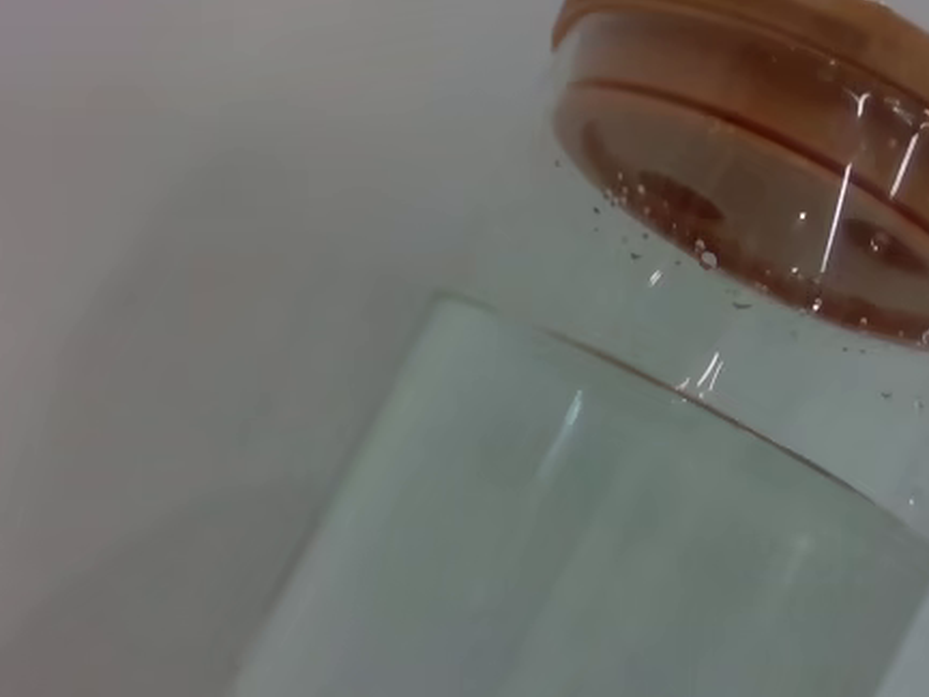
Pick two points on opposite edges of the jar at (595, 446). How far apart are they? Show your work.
Actual size ~ 12.9 cm
Opposite edges: (413, 357), (916, 603)
Apparent size = sqrt((916 - 413)**2 + (603 - 357)**2) = 560 px
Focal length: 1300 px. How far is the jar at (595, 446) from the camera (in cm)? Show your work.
Distance from the camera = focal length * actual size / apparent size = 1300 * 12.9 / 560 = 29.9 cm
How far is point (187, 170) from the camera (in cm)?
39.3
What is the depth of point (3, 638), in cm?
40.2
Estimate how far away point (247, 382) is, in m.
0.42
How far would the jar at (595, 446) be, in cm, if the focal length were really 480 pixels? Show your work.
Distance from the camera = focal length * actual size / apparent size = 480 * 12.9 / 560 = 11.1 cm
